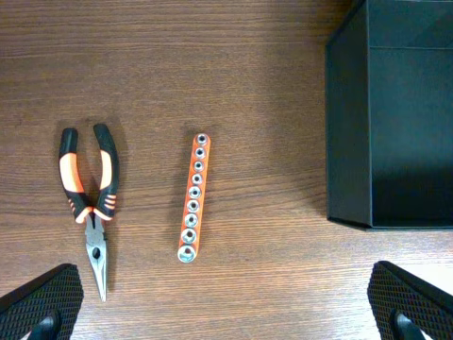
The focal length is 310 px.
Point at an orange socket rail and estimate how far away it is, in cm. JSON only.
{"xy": [200, 154], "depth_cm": 29.4}
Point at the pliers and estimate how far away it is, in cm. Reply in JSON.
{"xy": [91, 213], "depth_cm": 28.5}
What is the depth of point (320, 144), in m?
0.31
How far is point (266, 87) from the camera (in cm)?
31.2
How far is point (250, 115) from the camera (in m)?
0.31
